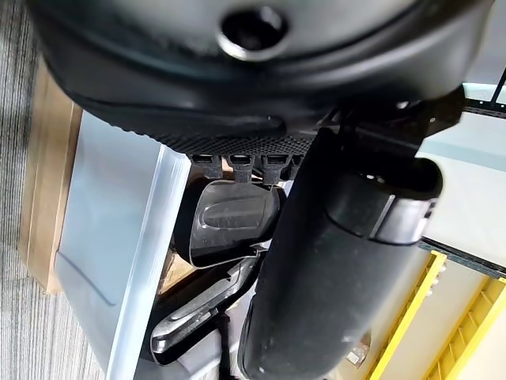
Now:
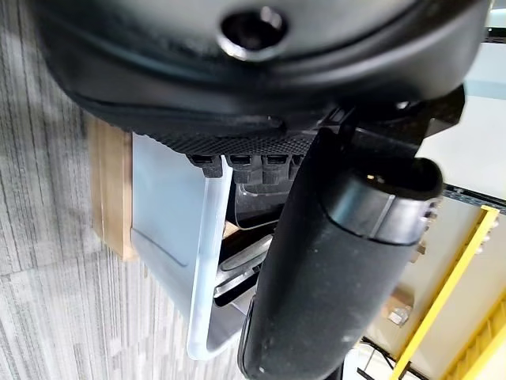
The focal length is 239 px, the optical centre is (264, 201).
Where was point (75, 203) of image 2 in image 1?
[1, 219]
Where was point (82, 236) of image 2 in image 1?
[4, 259]
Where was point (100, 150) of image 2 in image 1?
[40, 162]
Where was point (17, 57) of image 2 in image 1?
out of view
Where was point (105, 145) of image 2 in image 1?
[47, 157]
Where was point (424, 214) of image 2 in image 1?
on the gripper
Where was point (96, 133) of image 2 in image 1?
[40, 143]
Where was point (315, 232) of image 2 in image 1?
on the gripper
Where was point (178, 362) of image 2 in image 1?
out of view
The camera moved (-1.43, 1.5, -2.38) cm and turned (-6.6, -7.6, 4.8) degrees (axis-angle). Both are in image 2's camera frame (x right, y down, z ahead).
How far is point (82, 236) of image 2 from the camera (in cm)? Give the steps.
Match in image 1: (4, 259)
Lens distortion: small
Corrected for the turn = (4, 259) rotated by (6.6, 7.6, -4.8) degrees = (73, 243)
Disparity in x = 73 - 82 = -9 px, too small to triangulate
Depth by eye ≈ 59.9 cm
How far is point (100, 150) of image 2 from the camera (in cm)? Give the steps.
Match in image 1: (40, 162)
Lens distortion: small
Corrected for the turn = (40, 162) rotated by (6.6, 7.6, -4.8) degrees = (86, 155)
Disparity in x = 86 - 100 = -14 px
Pixels from centre = 86 - 264 = -178 px
Depth = (focal length × move right - pixels from centre × move ahead) / disparity = (239 × (-1.43) - (-178) × (-2.38)) / (-14) = (-341.77 - 423.64) / (-14) = -765.41 / (-14) = 54.7 cm
